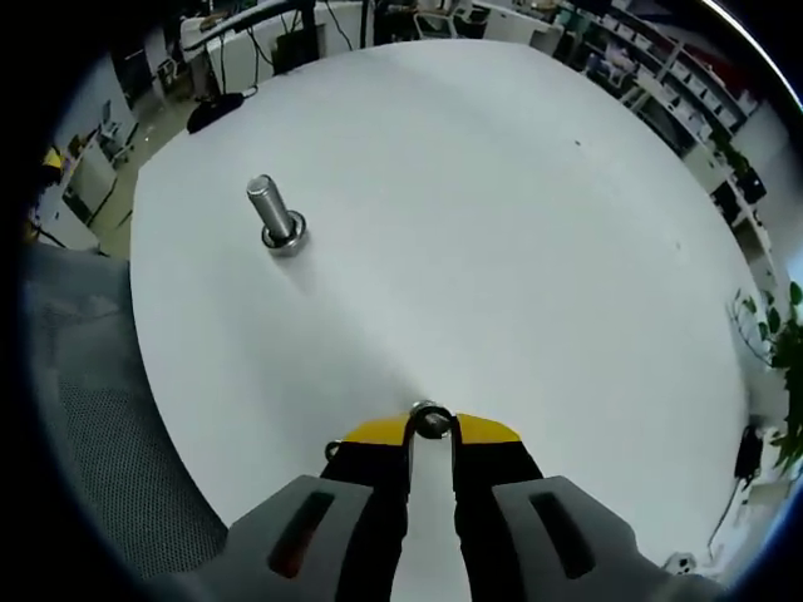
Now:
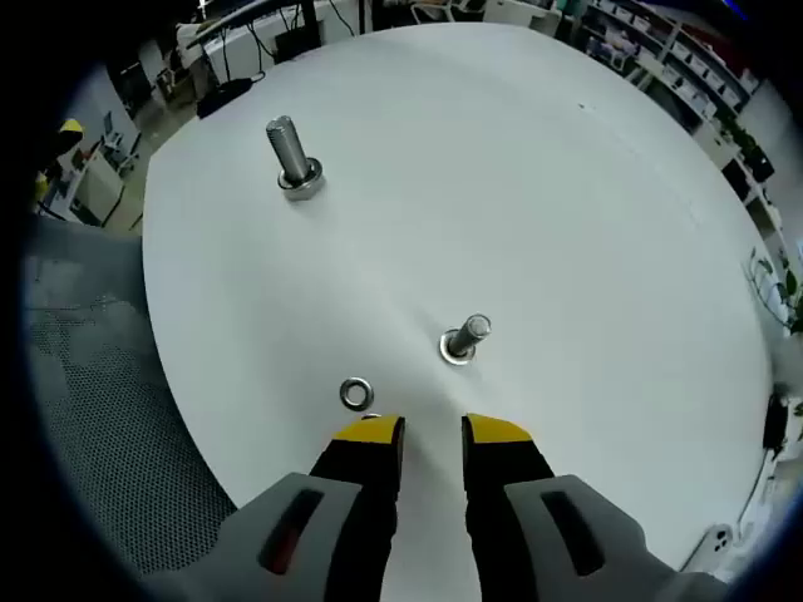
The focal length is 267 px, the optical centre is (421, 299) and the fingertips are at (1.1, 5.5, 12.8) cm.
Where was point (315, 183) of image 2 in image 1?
[299, 241]
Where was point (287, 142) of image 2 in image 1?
[270, 203]
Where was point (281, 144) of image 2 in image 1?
[263, 206]
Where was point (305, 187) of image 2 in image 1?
[289, 246]
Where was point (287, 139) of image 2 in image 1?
[270, 201]
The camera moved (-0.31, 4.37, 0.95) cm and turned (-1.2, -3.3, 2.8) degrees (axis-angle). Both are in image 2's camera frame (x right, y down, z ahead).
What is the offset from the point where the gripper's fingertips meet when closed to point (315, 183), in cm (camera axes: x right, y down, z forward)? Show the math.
In image 1: (299, 241)
Lens distortion: too large to triangulate
Estimated depth ≈ 17.5 cm
Right of the camera ≈ -8.0 cm
Down from the camera ≈ -8.7 cm
Offset = (right, down, depth) - fingertips = (-8.0, -8.7, 17.5) - (1.1, 5.5, 12.8) = (-9.1, -14.2, 4.7) cm
Between the fingers? no
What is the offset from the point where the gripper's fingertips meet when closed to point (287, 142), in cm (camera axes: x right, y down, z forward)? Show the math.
In image 1: (270, 203)
Lens distortion: too large to triangulate
Estimated depth ≈ 13.6 cm
Right of the camera ≈ -8.8 cm
Down from the camera ≈ -10.4 cm
Offset = (right, down, depth) - fingertips = (-8.8, -10.4, 13.6) - (1.1, 5.5, 12.8) = (-9.9, -15.9, 0.8) cm
Between the fingers? no
